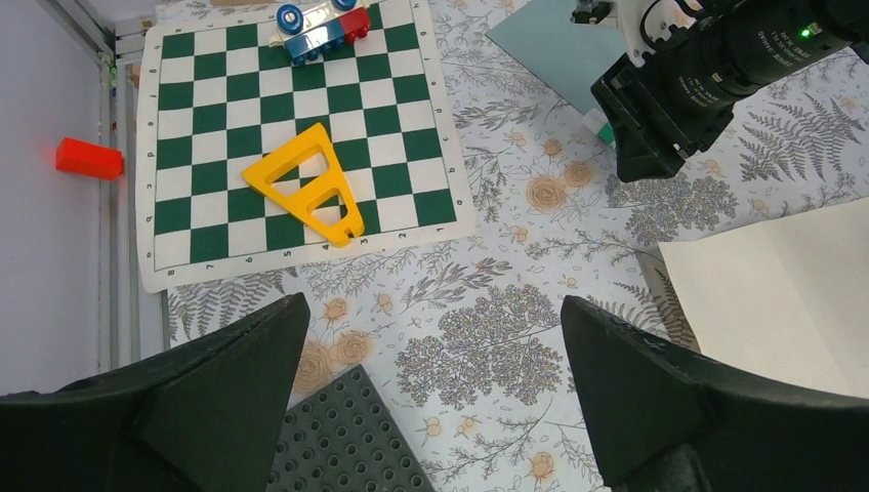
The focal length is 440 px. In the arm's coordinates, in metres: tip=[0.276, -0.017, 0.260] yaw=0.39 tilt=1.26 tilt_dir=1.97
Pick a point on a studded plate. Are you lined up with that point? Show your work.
Studded plate: at (343, 441)
Going straight down, the gripper lands at: (437, 381)
Offset right in the image ≈ -0.076 m
Offset up in the image ≈ -0.049 m
Image right, in the arm's axes = (cos(yaw), sin(yaw)) = (cos(0.39), sin(0.39)) = (0.925, 0.380)
Image up, in the arm's axes = (-sin(yaw), cos(yaw)) = (-0.380, 0.925)
Move = offset right × image right + offset up × image up = -0.076 × (0.925, 0.380) + (-0.049) × (-0.380, 0.925) = (-0.052, -0.074) m
Target = tip + move = (0.276, -0.017) + (-0.052, -0.074) = (0.224, -0.091) m
Length of the move = √((-0.052)² + (-0.074)²) = 0.090 m
Lined up (within 0.02 m)? 0.090 ≥ 0.02, so no
